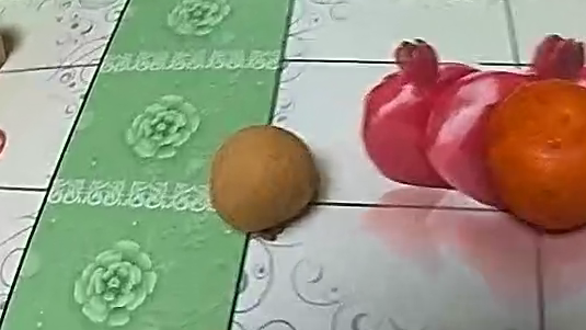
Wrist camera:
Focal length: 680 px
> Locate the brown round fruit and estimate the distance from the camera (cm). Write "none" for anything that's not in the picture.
<265, 181>, 15 centimeters
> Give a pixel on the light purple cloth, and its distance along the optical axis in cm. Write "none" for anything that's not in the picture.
none
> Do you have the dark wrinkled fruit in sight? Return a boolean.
false
